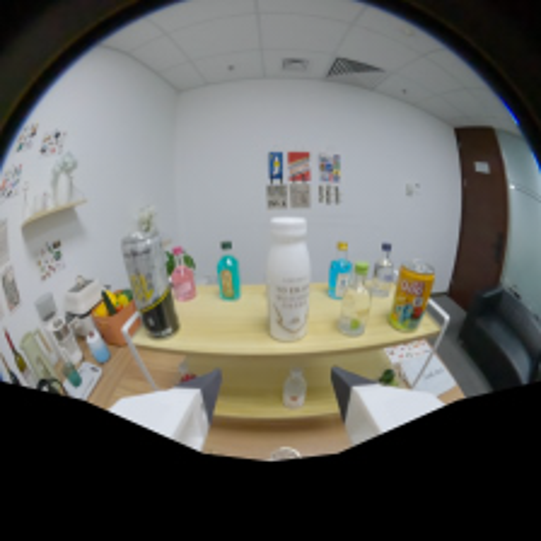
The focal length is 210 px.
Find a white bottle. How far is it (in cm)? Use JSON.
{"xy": [288, 278], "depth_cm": 22.7}
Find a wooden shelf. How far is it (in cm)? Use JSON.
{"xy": [242, 341], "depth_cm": 26.2}
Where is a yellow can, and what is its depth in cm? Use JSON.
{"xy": [414, 298], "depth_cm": 22.8}
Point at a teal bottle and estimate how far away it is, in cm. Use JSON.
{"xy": [228, 271], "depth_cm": 34.2}
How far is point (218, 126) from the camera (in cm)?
165.8
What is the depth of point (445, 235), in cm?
201.0
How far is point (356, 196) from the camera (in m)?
1.905
